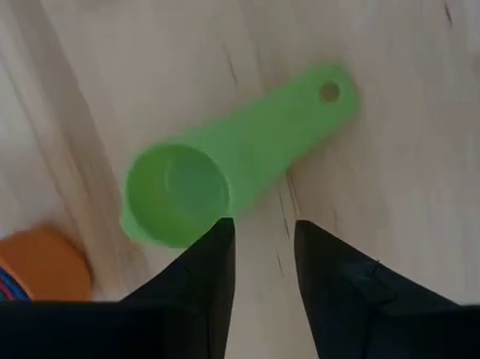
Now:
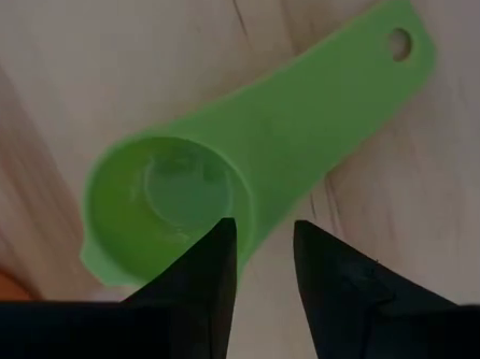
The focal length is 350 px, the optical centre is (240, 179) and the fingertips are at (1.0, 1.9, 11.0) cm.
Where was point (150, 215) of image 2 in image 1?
[167, 198]
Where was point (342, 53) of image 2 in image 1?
[291, 93]
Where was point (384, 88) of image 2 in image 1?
[320, 118]
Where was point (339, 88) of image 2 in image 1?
[288, 116]
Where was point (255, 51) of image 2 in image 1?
[239, 87]
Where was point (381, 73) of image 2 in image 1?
[318, 108]
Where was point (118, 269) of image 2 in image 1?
[142, 229]
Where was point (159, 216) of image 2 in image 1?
[173, 199]
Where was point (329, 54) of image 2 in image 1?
[282, 93]
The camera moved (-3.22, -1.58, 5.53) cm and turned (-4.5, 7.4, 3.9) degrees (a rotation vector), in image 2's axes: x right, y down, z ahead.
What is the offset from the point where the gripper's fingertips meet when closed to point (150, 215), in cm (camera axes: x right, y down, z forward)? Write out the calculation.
In image 1: (167, 198)
Lens distortion: small
With the camera's turn undone = (167, 198) rotated by (4.5, -7.4, -3.9) degrees = (119, 177)
Parallax in y = 177 - 215 = -38 px
Pixels from centre = 177 - 179 = -2 px
Depth = (focal length · move down - pixels from centre · move ahead) / parallax = (350 · (-1.58) - (-2) · 5.53) / (-38) = (-553 - (-11.06)) / (-38) = -541.94 / (-38) = 14.3 cm
Right of the camera = (x - centre x) · depth / focal length = (150 - 240) · 14.3 / 350 = -3.7 cm
Down from the camera = (y - centre y) · depth / focal length = (215 - 179) · 14.3 / 350 = 1.5 cm
From the fingertips = (right, down, depth) - fingertips = (-3.7, 1.5, 14.3) - (1.0, 1.9, 11.0) = (-4.7, -0.4, 3.3) cm
Between the fingers? no
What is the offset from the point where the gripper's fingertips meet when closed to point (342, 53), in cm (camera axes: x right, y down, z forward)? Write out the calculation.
In image 1: (291, 93)
Lens distortion: small
With the camera's turn undone = (291, 93) rotated by (4.5, -7.4, -3.9) degrees = (239, 62)
Parallax in x = 239 - 342 = -103 px
Pixels from centre = 239 - 240 = -1 px
Depth = (focal length · move right - pixels from centre · move ahead) / parallax = (350 · (-3.22) - (-1) · 5.53) / (-103) = (-1127 - (-5.53)) / (-103) = -1121.47 / (-103) = 10.9 cm
Right of the camera = (x - centre x) · depth / focal length = (342 - 240) · 10.9 / 350 = 3.2 cm
Down from the camera = (y - centre y) · depth / focal length = (53 - 179) · 10.9 / 350 = -3.9 cm
From the fingertips = (right, down, depth) - fingertips = (3.2, -3.9, 10.9) - (1.0, 1.9, 11.0) = (2.2, -5.8, -0.1) cm
Between the fingers? no
